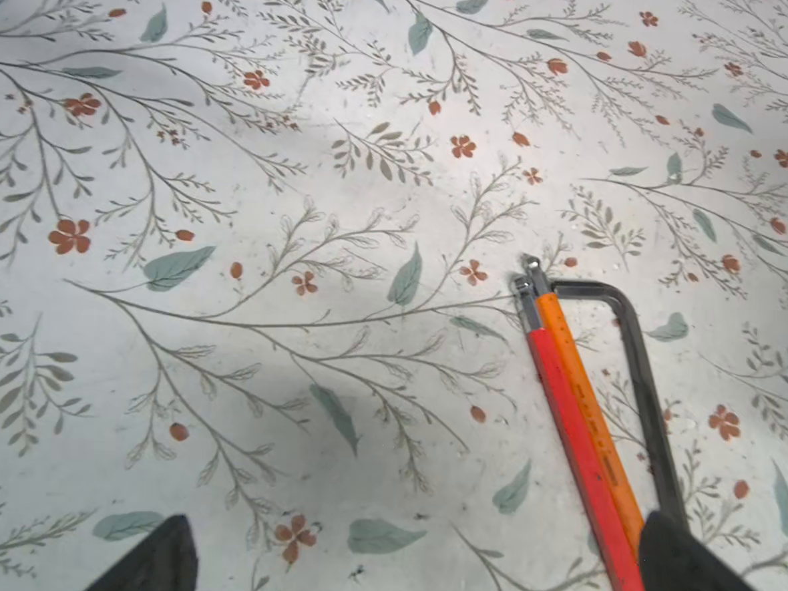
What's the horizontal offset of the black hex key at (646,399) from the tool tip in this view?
Maybe 117 mm to the right.
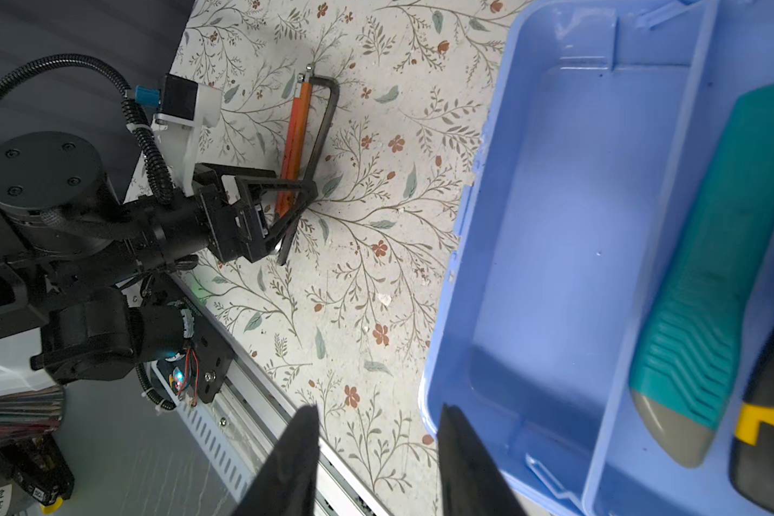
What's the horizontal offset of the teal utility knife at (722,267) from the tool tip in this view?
Maybe 150 mm to the right.
